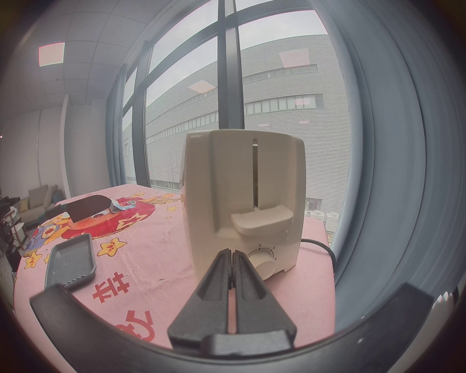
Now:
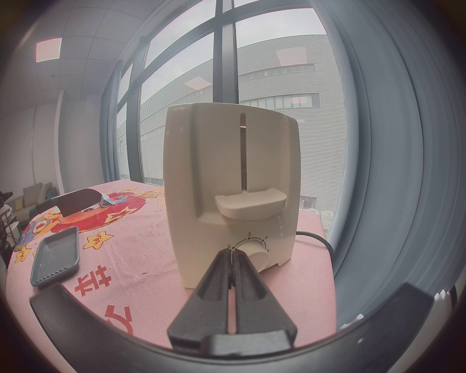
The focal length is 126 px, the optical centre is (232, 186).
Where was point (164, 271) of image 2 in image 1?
[180, 276]
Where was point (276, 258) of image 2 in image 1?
[282, 264]
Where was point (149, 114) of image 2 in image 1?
[154, 118]
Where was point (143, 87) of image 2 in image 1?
[148, 90]
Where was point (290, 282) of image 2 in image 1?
[295, 286]
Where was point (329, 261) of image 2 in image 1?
[331, 267]
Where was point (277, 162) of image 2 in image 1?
[284, 181]
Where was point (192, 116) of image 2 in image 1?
[208, 143]
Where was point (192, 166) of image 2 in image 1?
[210, 191]
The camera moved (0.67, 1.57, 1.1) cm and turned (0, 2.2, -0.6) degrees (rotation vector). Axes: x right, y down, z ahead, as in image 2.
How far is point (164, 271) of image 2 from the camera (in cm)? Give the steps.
Match in image 1: (180, 276)
Lens distortion: too large to triangulate
Depth: about 11.8 cm
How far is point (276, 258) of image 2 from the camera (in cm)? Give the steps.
Match in image 1: (282, 264)
Lens distortion: too large to triangulate
Depth: about 11.9 cm
